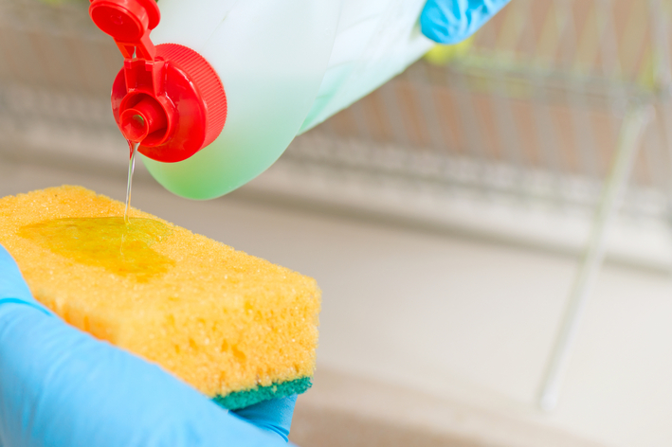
distance from camera to the metal rack leg located at (592, 255)?
53.7 cm
